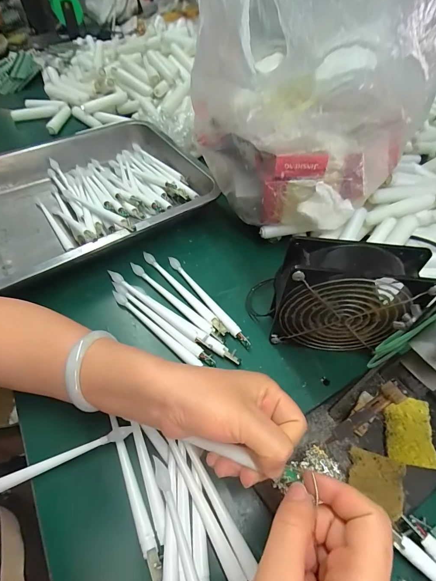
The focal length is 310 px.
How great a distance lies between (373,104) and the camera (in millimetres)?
311

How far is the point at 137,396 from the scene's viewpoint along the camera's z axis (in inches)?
8.25

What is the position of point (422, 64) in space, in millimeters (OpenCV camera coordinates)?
(176, -194, 280)

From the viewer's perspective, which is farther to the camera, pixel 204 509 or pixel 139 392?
pixel 204 509

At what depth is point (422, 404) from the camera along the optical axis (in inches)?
11.00

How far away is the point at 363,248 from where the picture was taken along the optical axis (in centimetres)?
25.9

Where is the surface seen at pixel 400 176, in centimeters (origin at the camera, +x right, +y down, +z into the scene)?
(22.8, -14.1, 39.7)

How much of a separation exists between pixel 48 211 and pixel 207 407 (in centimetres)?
38.8

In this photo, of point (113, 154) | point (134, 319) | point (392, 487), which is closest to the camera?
point (392, 487)

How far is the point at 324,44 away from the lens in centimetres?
23.4

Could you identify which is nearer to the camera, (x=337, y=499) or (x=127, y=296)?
(x=337, y=499)

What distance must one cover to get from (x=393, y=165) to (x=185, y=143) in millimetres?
292

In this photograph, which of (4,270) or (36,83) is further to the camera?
(36,83)

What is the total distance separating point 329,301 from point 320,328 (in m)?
0.042

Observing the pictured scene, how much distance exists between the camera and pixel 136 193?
16.57 inches

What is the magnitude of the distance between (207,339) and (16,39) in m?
0.843

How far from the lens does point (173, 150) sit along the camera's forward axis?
0.496m

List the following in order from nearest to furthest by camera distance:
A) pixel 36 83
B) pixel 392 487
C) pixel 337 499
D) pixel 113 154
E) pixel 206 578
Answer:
pixel 337 499, pixel 206 578, pixel 392 487, pixel 113 154, pixel 36 83

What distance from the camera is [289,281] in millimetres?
255

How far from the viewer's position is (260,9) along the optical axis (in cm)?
32.4

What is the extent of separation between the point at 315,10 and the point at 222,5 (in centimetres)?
6.5

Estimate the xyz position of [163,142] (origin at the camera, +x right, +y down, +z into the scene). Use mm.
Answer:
(-88, -237, 508)

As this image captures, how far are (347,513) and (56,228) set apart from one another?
441mm
